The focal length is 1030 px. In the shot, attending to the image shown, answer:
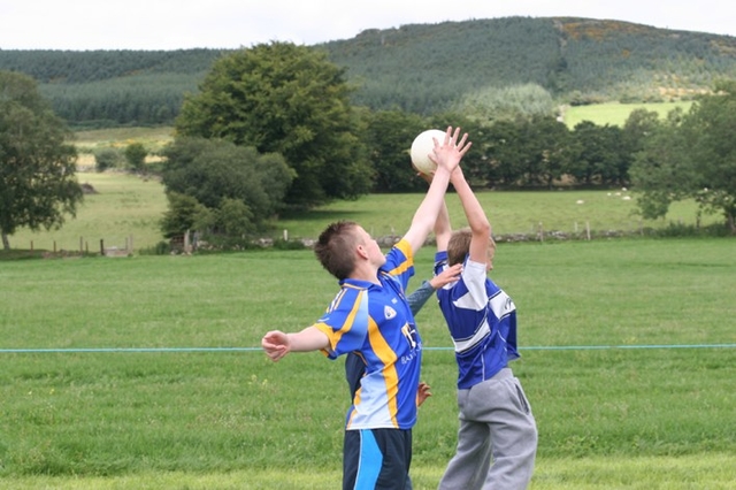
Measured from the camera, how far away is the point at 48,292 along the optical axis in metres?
31.5

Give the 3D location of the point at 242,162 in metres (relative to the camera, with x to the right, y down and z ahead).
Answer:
(-7.88, -5.15, 64.38)

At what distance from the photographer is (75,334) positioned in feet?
66.8

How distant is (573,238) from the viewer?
63.8 meters

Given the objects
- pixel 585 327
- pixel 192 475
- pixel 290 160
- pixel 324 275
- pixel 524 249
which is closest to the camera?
pixel 192 475

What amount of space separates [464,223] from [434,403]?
55794 mm

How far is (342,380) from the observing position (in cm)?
1452

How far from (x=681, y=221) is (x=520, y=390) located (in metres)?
68.9

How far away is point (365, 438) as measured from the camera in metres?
5.96

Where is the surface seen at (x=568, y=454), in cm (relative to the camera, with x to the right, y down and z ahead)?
(201, 210, 1029)

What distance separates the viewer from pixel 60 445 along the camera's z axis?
10.4 meters

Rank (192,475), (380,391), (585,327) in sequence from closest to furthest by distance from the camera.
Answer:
(380,391) → (192,475) → (585,327)

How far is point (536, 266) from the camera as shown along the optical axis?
4444cm

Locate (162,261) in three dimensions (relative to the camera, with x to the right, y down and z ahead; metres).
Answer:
(-9.98, 0.81, 50.00)

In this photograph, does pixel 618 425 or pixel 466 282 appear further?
pixel 618 425

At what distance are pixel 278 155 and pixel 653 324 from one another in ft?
169

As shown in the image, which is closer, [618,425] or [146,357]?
[618,425]

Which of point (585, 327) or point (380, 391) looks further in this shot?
point (585, 327)

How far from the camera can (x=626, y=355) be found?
16375 mm

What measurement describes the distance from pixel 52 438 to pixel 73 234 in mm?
64329

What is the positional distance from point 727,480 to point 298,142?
68111mm

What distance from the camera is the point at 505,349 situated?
6988mm

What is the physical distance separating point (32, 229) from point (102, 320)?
42054 mm
